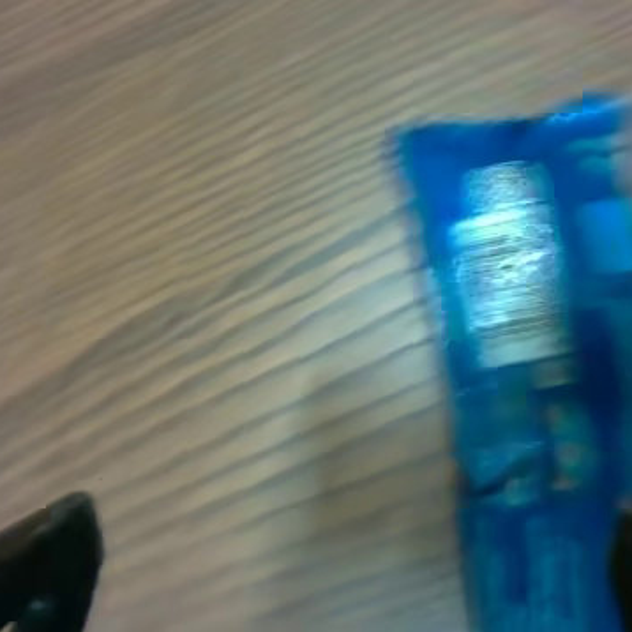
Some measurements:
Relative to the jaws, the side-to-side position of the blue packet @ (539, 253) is 4.3 centimetres to the right.
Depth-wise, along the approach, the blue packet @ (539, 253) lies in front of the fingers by 5.3 centimetres.
